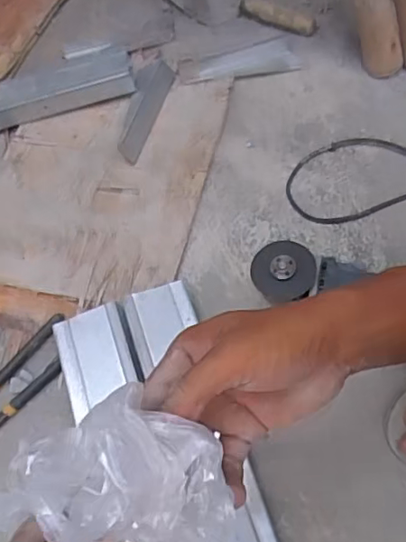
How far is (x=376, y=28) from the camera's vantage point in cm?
77.0

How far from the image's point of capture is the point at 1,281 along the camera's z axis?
72.4cm

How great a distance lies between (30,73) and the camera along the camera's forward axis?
0.856 meters

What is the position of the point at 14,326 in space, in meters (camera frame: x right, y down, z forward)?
(-0.228, 0.068, 0.722)

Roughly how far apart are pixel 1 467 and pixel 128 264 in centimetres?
26.9

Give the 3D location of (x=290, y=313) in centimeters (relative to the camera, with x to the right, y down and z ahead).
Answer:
(5.3, 2.5, 31.7)

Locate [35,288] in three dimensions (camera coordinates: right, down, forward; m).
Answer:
(-0.202, 0.020, 0.717)

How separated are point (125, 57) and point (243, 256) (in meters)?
0.413

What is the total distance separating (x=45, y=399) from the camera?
2.187 ft

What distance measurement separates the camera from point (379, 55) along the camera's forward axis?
819 millimetres

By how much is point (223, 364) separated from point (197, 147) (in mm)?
562

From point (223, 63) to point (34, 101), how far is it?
294 mm

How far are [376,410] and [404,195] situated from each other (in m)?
0.303

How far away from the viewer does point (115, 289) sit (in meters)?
0.699

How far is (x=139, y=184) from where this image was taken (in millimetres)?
786

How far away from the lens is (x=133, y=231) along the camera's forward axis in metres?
0.727

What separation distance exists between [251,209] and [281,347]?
0.461 m

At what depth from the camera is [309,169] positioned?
76.1 cm

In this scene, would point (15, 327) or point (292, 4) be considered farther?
point (292, 4)
